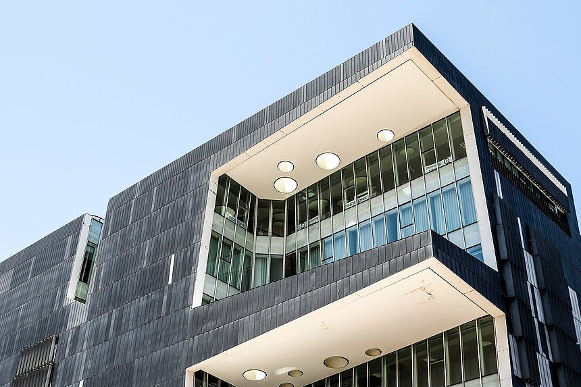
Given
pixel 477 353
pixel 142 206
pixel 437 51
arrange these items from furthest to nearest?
pixel 142 206
pixel 437 51
pixel 477 353

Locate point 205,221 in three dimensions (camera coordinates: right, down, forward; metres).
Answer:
(-3.97, 1.30, 33.19)

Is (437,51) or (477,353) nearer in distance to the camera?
(477,353)

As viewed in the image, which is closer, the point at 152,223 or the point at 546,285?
the point at 546,285

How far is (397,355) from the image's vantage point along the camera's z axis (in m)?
28.4

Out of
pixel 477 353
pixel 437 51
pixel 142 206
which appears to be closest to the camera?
pixel 477 353

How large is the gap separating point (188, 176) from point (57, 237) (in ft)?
32.8

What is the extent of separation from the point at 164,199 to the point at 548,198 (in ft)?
64.3

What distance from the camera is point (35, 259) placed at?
4146 centimetres

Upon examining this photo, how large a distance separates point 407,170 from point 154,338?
13718 millimetres

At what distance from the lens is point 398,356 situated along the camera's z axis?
28.3 metres

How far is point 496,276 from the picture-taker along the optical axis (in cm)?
2655

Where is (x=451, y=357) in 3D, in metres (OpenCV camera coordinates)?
(6.14, 6.26, 26.50)

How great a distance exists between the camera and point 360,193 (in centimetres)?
3388

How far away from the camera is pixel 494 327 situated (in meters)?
26.0

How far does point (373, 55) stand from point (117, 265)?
16.5 metres

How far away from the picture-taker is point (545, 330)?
92.1 ft

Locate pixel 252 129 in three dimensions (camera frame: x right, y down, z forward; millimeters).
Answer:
(-1848, -3118, 34489)

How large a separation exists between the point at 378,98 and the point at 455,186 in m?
5.17

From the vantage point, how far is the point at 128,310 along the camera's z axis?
33.4 meters

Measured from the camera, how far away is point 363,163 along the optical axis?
3454 centimetres

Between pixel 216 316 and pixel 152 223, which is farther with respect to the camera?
pixel 152 223

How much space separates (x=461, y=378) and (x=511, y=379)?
211 cm
